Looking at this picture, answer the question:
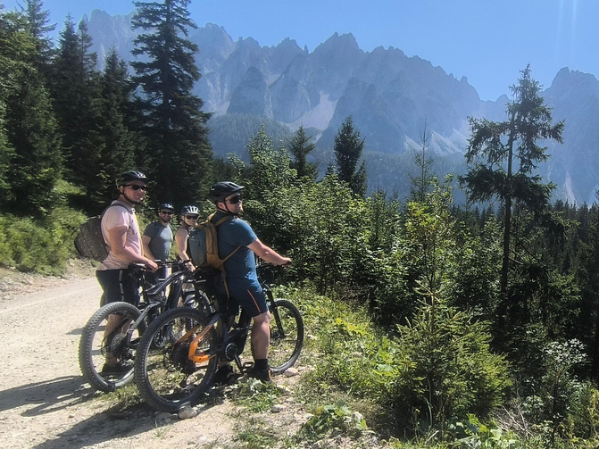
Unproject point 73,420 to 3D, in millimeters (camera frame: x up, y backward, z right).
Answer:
(-1782, -3431, -2046)

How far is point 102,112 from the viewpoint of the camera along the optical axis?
23205 mm

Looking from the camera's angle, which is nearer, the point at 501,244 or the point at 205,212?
the point at 205,212

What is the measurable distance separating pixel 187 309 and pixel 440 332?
8.30 ft

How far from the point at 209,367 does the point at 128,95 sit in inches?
1302

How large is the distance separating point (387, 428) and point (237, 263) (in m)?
2.07

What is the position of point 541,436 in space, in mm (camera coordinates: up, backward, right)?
(-2193, -3777, 2498)

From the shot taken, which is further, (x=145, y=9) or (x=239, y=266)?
(x=145, y=9)

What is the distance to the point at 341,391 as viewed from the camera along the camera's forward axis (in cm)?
391

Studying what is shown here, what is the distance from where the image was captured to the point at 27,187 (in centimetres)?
1599

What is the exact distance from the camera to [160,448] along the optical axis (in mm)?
2927

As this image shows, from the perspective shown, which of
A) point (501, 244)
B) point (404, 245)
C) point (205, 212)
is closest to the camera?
point (404, 245)

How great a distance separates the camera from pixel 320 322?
6385 mm

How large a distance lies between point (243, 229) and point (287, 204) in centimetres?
733

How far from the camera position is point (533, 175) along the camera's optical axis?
52.3 ft

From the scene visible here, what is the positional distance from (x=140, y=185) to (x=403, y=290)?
26.1ft

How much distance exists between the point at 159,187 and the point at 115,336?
23664 millimetres

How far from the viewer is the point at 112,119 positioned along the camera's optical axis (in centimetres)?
2289

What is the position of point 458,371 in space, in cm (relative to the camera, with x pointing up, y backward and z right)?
(-137, -343, 148)

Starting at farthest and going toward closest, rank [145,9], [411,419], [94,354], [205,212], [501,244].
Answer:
1. [145,9]
2. [501,244]
3. [205,212]
4. [94,354]
5. [411,419]

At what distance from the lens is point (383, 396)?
3.60m

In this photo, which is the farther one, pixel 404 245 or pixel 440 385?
pixel 404 245

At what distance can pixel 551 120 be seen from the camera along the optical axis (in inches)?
633
